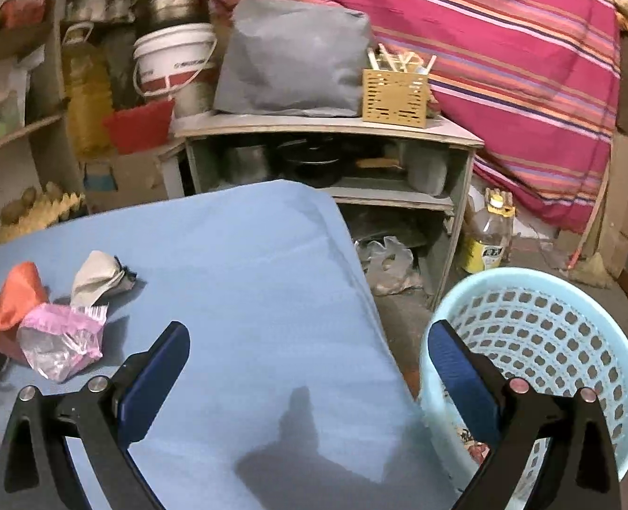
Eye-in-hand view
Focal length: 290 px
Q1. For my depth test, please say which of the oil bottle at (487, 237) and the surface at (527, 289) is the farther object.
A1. oil bottle at (487, 237)

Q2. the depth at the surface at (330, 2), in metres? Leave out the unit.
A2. 0.696

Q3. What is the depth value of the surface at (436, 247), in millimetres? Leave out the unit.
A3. 852

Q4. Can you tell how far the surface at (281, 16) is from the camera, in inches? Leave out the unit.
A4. 22.1

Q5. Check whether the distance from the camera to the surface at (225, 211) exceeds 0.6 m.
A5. No.

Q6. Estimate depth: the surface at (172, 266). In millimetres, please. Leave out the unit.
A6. 296

